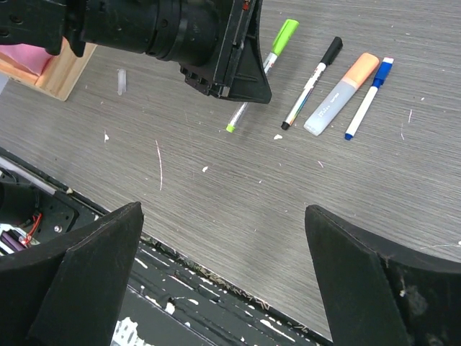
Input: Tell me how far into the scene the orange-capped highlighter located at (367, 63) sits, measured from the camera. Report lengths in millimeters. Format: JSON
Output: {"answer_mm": 336}
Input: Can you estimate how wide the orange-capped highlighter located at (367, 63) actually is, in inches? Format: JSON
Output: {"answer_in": 0.9}
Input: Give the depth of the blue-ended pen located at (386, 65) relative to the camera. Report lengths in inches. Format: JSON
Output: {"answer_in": 13.1}
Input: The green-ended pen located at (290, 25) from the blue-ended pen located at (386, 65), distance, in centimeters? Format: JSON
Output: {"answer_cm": 12.8}
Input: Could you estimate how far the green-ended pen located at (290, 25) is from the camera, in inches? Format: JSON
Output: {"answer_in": 12.0}
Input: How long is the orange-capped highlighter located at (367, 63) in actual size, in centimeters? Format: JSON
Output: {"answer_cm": 11.7}
